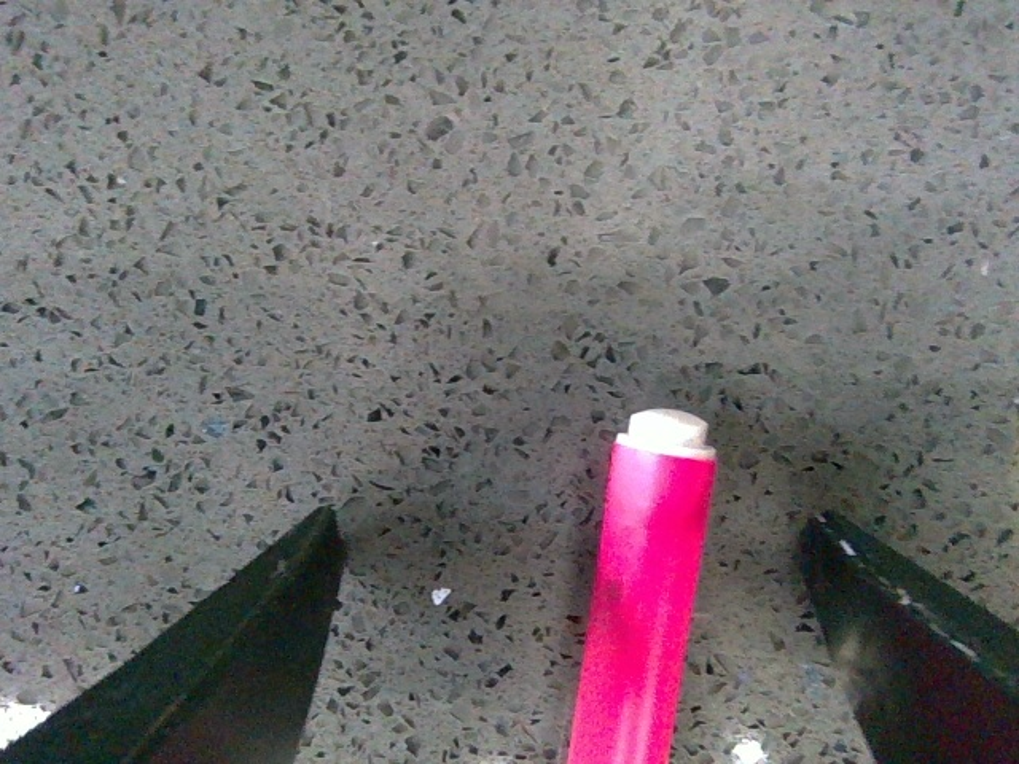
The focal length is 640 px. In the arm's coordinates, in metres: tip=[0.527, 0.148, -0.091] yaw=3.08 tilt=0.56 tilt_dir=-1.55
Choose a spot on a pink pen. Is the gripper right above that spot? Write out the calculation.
Pink pen: pixel (663, 460)
Going straight down, the gripper lands at: (559, 531)
Gap right in the picture ≈ 0.014 m
Gap up in the picture ≈ 0.013 m
Picture right, in the arm's axes = (cos(yaw), sin(yaw)) = (cos(3.08), sin(3.08)) = (-0.998, 0.062)
Picture up, in the arm's axes = (-sin(yaw), cos(yaw)) = (-0.062, -0.998)
Move = gap right × picture right + gap up × picture up = 0.014 × (-0.998, 0.062) + 0.013 × (-0.062, -0.998) = (-0.015, -0.012) m
Goal = tip + move = (0.527, 0.148) + (-0.015, -0.012) = (0.512, 0.136) m
Length of the move = √((-0.015)² + (-0.012)²) = 0.019 m
Lined up (within 0.02 m)? 0.019 < 0.02, so yes
